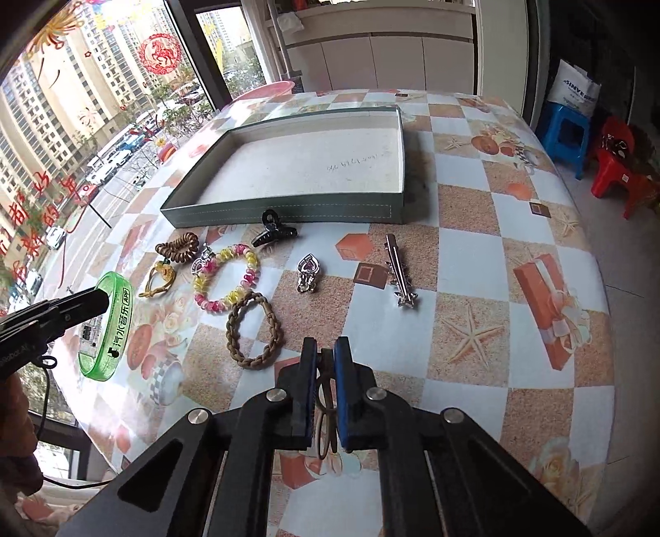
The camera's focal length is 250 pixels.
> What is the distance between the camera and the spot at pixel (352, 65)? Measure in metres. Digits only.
1.070
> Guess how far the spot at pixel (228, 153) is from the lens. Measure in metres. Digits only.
0.377
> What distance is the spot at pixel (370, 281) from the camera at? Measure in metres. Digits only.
0.196
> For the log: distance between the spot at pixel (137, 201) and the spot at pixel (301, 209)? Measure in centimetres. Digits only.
36.9
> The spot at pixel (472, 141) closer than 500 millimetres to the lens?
Yes.
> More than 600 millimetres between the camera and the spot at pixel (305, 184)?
No.
